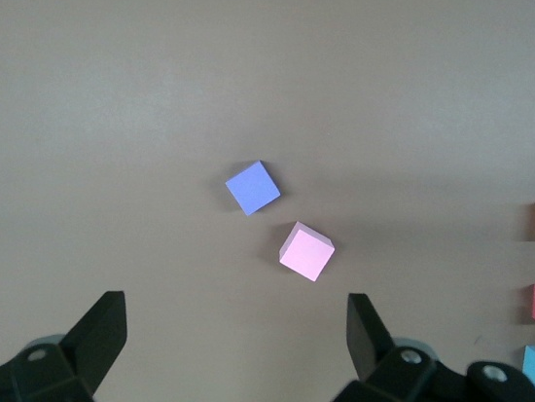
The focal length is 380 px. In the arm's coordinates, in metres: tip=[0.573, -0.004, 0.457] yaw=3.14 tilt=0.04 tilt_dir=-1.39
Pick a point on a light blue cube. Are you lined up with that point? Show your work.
Light blue cube: pixel (251, 187)
Going straight down, the gripper lands at: (255, 201)
Error right in the image: about -0.006 m
Error up in the image: about 0.022 m
Image right, in the arm's axes = (cos(yaw), sin(yaw)) = (cos(3.14), sin(3.14)) = (-1.000, 0.002)
Image up, in the arm's axes = (-sin(yaw), cos(yaw)) = (-0.002, -1.000)
Move = error right * image right + error up * image up = -0.006 * (-1.000, 0.002) + 0.022 * (-0.002, -1.000) = (0.006, -0.022) m
Goal = tip + move = (0.573, -0.004) + (0.006, -0.022) = (0.579, -0.026) m
Length of the move = sqrt(0.006^2 + (-0.022)^2) = 0.023 m
Lined up (within 0.02 m)? 0.023 >= 0.02, so no
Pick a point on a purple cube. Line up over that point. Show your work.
Purple cube: pixel (307, 250)
Going straight down, the gripper lands at: (255, 201)
Error right in the image: about 0.077 m
Error up in the image: about -0.076 m
Image right, in the arm's axes = (cos(yaw), sin(yaw)) = (cos(3.14), sin(3.14)) = (-1.000, 0.002)
Image up, in the arm's axes = (-sin(yaw), cos(yaw)) = (-0.002, -1.000)
Move = error right * image right + error up * image up = 0.077 * (-1.000, 0.002) + (-0.076) * (-0.002, -1.000) = (-0.077, 0.076) m
Goal = tip + move = (0.573, -0.004) + (-0.077, 0.076) = (0.496, 0.072) m
Length of the move = sqrt((-0.077)^2 + 0.076^2) = 0.108 m
Already lined up (within 0.02 m)? 0.108 >= 0.02, so no
